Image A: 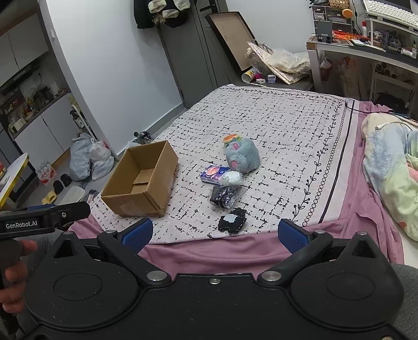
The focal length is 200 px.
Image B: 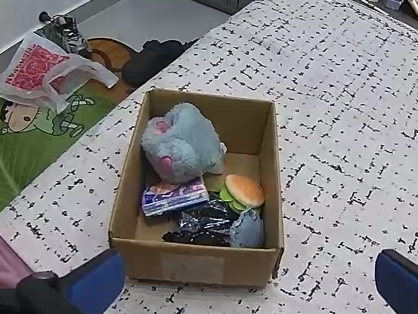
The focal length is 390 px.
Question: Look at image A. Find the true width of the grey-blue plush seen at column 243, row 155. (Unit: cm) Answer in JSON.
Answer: {"value_cm": 8.0}

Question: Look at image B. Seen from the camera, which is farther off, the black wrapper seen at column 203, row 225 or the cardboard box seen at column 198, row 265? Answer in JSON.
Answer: {"value": "black wrapper"}

